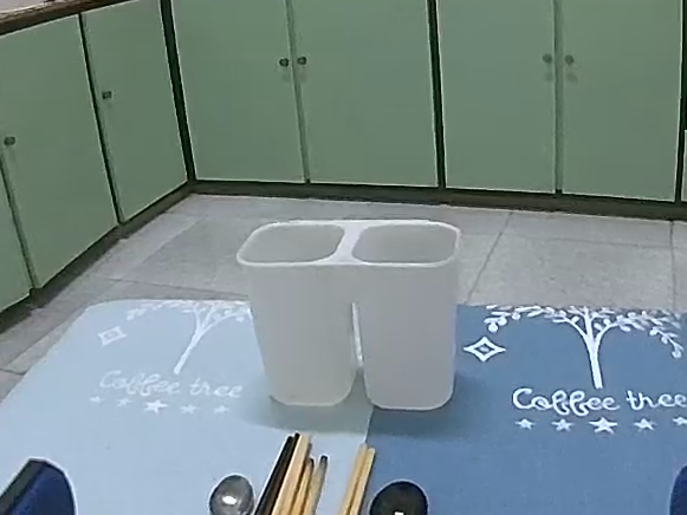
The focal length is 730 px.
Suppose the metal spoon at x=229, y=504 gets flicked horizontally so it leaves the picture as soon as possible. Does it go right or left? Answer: Left.
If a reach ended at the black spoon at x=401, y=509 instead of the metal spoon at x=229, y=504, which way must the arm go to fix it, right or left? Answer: Left.
